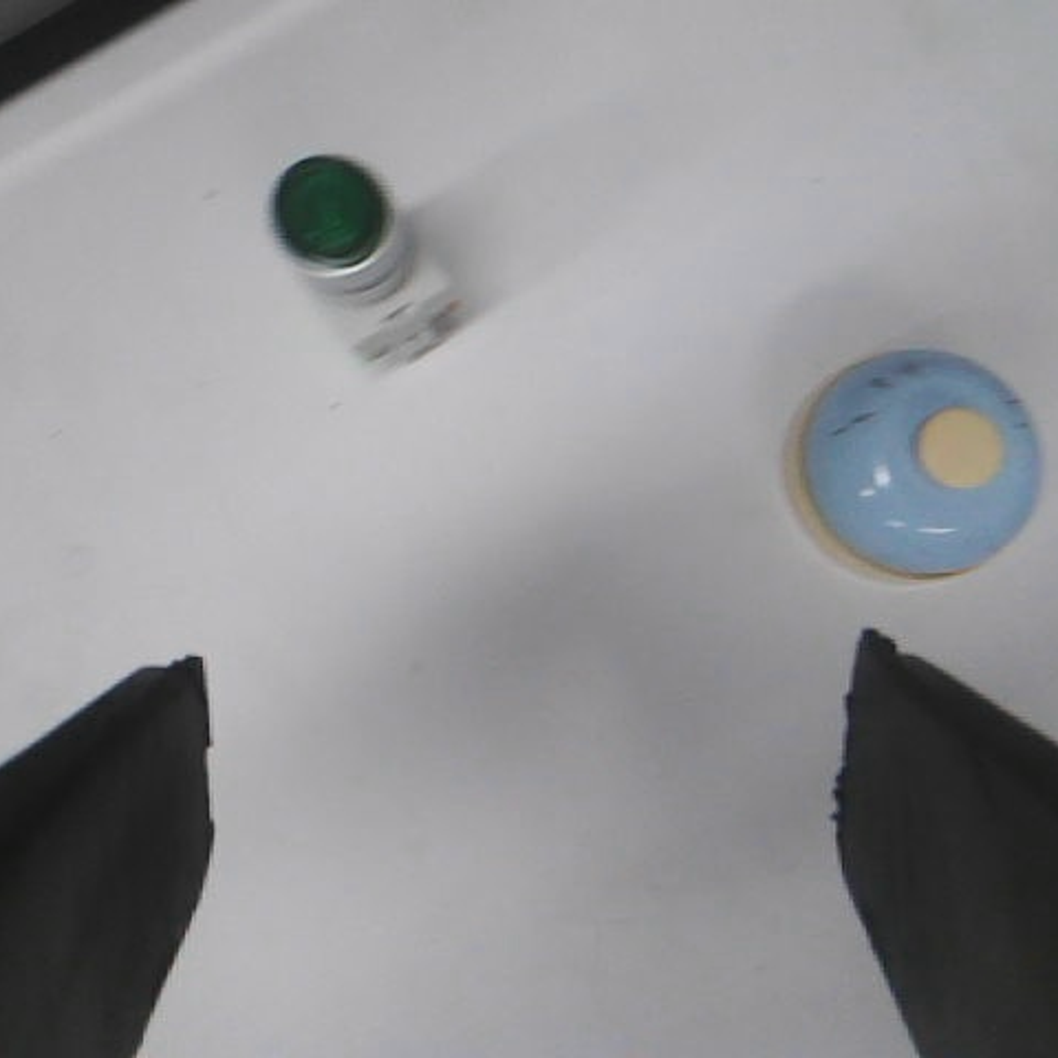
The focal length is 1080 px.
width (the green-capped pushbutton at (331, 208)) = 2.5 centimetres.
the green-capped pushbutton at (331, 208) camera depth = 22.8 centimetres.
